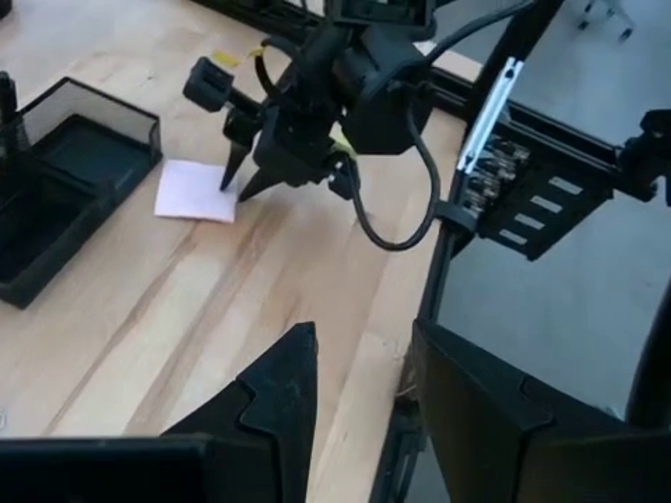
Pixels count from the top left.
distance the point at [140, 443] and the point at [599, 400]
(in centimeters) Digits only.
171.3

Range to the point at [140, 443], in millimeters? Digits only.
35

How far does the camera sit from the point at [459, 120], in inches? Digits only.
25.7

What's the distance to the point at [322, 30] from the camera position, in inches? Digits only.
13.3

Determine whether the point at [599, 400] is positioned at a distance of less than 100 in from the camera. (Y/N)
Y

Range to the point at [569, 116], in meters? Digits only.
2.413

